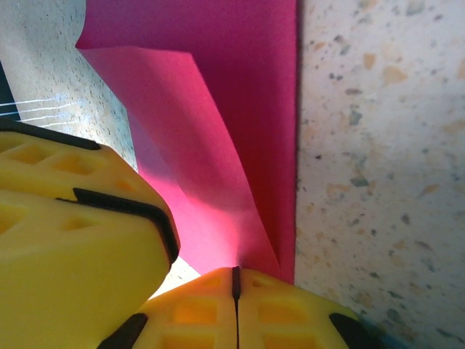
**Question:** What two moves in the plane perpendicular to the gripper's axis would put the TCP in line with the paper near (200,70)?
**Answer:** Move the gripper 0.4 inches left and 2.5 inches up.

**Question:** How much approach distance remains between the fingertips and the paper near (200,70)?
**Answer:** 0.3 inches or so.

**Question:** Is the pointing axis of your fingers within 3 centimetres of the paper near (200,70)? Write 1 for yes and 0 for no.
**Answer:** 0

